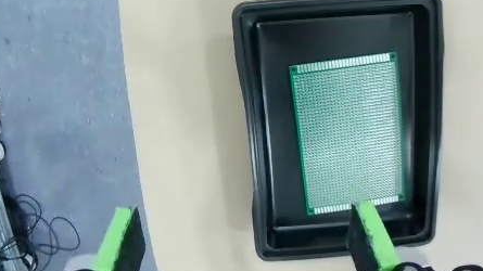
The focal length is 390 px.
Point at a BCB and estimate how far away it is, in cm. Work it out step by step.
Location: (348, 132)
Edges: (298, 139), (401, 127)
Apparent size = √((401 - 298)² + (139 - 127)²) = 104 px
Actual size ≈ 7.9 cm
Distance = focal length · actual size / apparent size = 390 · 7.9 / 104 = 29.6 cm
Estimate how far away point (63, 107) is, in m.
1.21
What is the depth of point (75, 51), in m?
1.17
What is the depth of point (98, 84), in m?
1.19
